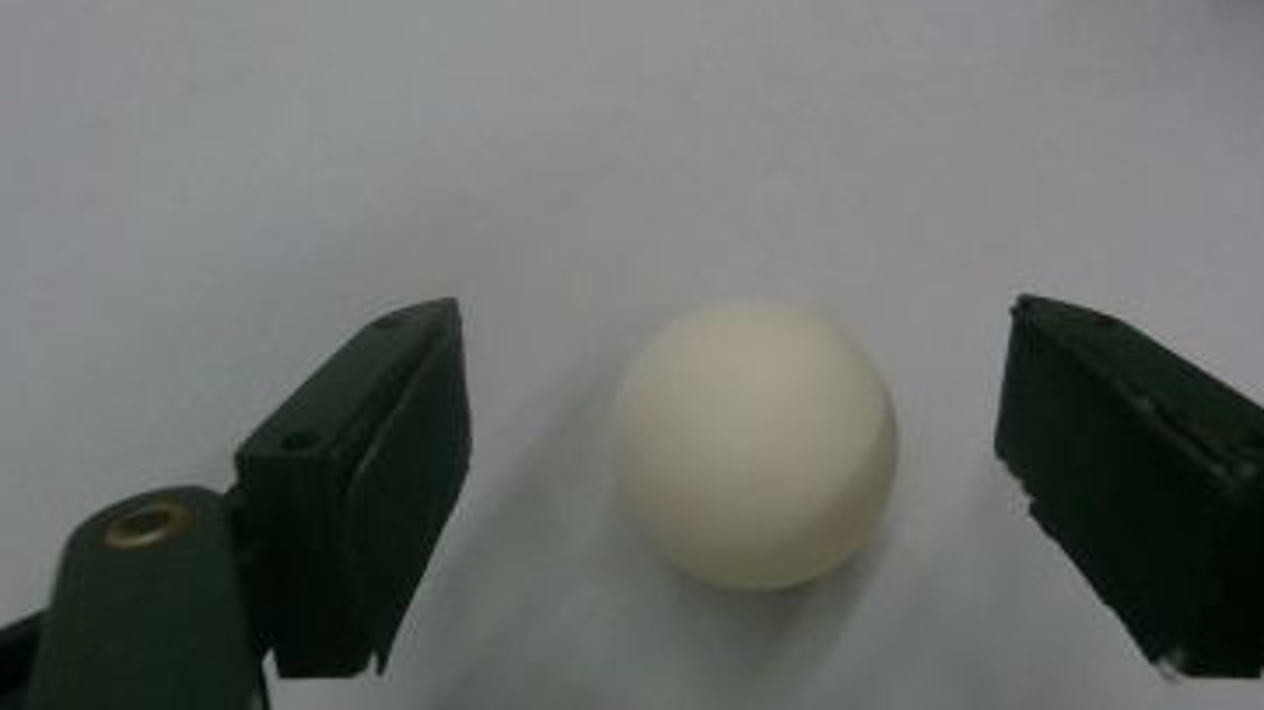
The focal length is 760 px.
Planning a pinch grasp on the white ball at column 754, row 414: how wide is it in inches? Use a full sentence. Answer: The physical width of the white ball at column 754, row 414 comes out to 1.4 inches.
